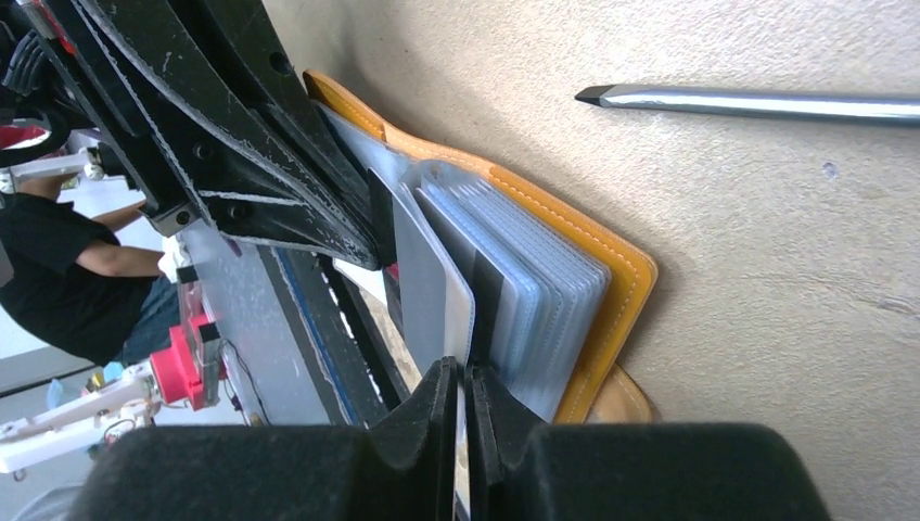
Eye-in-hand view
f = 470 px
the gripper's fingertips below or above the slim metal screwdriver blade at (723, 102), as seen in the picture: below
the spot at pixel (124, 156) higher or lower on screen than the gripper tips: higher
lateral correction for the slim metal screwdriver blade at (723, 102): right
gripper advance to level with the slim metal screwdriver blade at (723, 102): 0.7 centimetres
